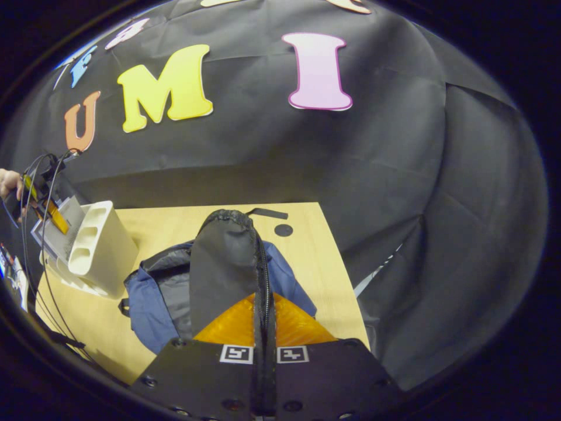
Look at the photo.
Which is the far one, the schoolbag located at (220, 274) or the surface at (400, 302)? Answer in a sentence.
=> That's the surface at (400, 302).
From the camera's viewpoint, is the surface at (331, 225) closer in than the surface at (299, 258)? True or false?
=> False.
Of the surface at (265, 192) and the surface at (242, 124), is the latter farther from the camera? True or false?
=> False.
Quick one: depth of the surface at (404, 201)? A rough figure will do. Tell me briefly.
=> About 57 centimeters.
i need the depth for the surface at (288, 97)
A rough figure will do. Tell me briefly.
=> 43 centimeters from the camera.
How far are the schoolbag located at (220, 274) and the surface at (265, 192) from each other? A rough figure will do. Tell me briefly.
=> Roughly 51 centimeters.
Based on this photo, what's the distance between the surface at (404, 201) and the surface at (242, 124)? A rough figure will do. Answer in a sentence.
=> I get 59 centimeters.
